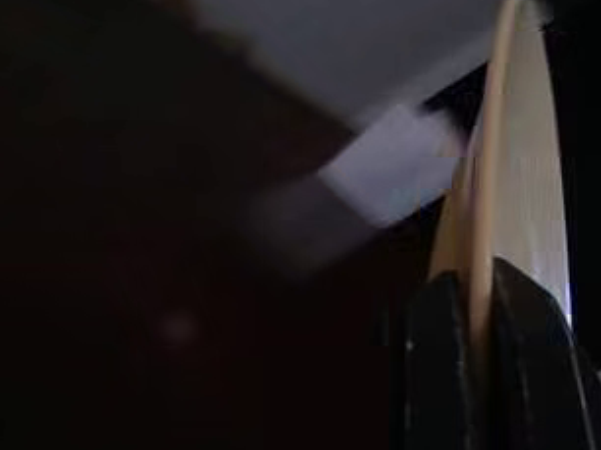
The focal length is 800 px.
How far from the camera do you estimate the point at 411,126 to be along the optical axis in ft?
2.150

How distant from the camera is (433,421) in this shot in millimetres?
79

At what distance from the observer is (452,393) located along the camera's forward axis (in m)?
0.081

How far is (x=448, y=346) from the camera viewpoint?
87 millimetres

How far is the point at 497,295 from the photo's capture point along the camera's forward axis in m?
0.094

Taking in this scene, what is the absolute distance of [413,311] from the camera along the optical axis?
0.092 m

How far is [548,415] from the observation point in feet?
0.253

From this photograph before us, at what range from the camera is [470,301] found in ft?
0.312
